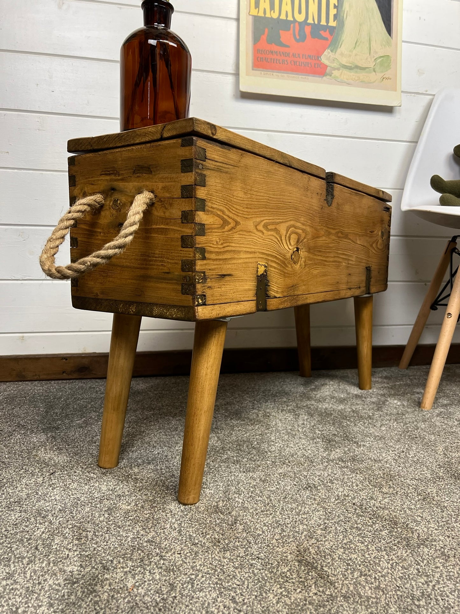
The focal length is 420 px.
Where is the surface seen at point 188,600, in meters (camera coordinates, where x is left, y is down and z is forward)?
(0.05, 0.32, 0.46)

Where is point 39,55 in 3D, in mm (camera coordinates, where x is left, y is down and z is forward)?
(554, -730, 1209)

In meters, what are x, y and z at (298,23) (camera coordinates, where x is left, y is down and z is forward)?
(-0.22, -0.91, 1.34)

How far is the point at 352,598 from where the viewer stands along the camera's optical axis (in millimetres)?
465

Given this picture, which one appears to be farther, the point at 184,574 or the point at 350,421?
the point at 350,421

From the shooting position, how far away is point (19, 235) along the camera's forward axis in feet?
4.10

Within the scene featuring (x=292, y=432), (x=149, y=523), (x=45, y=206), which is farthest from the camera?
(x=45, y=206)

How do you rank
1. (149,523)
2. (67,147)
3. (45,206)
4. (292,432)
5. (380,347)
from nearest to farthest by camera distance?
1. (149,523)
2. (67,147)
3. (292,432)
4. (45,206)
5. (380,347)

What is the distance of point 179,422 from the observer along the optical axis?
97 centimetres

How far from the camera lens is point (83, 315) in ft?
4.36

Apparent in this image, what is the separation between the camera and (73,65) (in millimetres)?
1230

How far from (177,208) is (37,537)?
19.1 inches

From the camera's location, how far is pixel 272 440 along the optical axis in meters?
0.88

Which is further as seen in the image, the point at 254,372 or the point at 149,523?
the point at 254,372

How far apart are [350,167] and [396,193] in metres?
0.21

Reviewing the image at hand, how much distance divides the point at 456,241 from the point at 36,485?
134 cm

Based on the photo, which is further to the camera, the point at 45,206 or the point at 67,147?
the point at 45,206

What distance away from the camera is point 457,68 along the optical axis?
153 centimetres

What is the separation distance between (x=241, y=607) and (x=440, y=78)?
174 cm

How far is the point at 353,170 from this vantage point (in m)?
1.47

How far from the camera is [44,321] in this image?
130 cm

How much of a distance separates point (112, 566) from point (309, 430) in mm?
538

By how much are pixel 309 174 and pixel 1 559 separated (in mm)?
809
